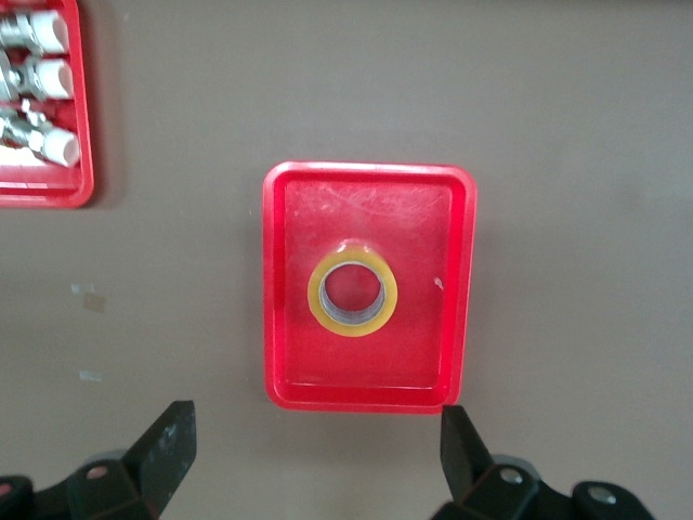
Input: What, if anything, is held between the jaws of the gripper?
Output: Nothing is held.
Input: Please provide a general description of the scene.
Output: Two red trays rest on a plain grey surface, one near the centre holding a roll of yellow tape and the other, partly out of view at the upper left, holding metal fittings with white ends. Two black gripper jaws are visible along the bottom edge, spread apart.
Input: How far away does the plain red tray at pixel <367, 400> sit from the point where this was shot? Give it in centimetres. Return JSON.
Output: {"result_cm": 58.2}
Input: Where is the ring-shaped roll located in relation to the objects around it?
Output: The roll lies in the red tray near the centre of the view.
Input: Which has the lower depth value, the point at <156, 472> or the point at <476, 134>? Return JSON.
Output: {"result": "point at <156, 472>"}
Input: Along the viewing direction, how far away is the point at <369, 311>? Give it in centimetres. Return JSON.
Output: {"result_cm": 55.6}
